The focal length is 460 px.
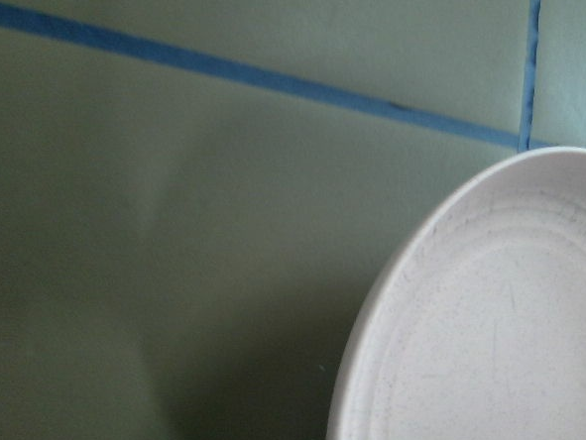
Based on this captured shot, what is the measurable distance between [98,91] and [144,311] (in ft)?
0.33

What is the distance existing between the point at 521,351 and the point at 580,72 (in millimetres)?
240

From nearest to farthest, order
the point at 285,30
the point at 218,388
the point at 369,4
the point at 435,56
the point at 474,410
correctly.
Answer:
1. the point at 474,410
2. the point at 218,388
3. the point at 285,30
4. the point at 369,4
5. the point at 435,56

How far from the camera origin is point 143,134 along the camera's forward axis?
8.35 inches

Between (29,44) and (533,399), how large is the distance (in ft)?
0.91

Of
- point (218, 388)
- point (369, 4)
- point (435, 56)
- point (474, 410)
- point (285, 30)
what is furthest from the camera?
point (435, 56)

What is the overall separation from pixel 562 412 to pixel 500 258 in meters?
0.09

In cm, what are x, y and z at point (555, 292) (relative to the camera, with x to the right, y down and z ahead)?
(13.2, 3.7, 23.0)

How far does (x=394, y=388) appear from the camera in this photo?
185mm

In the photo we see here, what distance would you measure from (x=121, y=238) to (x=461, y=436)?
0.565ft

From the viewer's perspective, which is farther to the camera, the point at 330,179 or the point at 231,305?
the point at 330,179

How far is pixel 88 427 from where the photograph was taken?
0.20 metres

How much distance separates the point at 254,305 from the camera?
0.761ft

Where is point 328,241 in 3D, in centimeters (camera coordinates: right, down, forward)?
(1.9, 1.2, 25.2)

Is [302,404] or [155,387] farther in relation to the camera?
[302,404]

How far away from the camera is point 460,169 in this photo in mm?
294

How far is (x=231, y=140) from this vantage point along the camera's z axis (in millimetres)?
230

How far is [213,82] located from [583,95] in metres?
0.28

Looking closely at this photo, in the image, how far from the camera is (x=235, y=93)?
0.757 feet

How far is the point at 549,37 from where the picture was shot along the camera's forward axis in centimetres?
33.0

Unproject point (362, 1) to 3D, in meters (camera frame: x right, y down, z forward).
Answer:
(0.040, -0.125, 0.264)

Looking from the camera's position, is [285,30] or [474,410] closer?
[474,410]

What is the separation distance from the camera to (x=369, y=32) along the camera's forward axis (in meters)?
0.27
